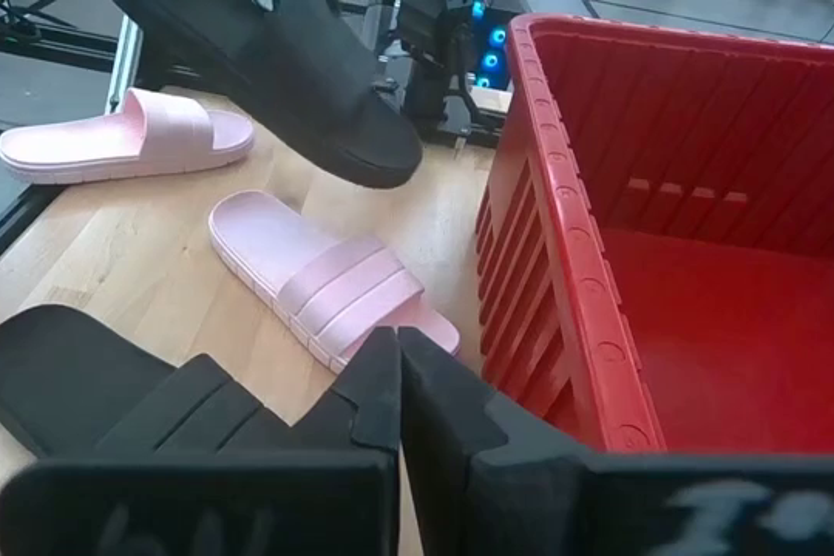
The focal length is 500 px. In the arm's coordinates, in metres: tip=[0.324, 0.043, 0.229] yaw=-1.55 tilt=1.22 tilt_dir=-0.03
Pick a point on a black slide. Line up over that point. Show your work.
Black slide: pixel (277, 48)
Where the gripper would land: below the image
Error right in the image: about -0.054 m
Error up in the image: about 0.259 m
Image right, in the arm's axes = (cos(yaw), sin(yaw)) = (cos(-1.55), sin(-1.55)) = (0.021, -1.000)
Image up, in the arm's axes = (-sin(yaw), cos(yaw)) = (1.000, 0.021)
Move = error right * image right + error up * image up = -0.054 * (0.021, -1.000) + 0.259 * (1.000, 0.021) = (0.258, 0.059) m
New position = tip + move = (0.324, 0.043) + (0.258, 0.059) = (0.582, 0.102) m
Length of the move = sqrt(0.258^2 + 0.059^2) = 0.265 m
Lined up to begin with (within 0.02 m)? 0.265 >= 0.02, so no
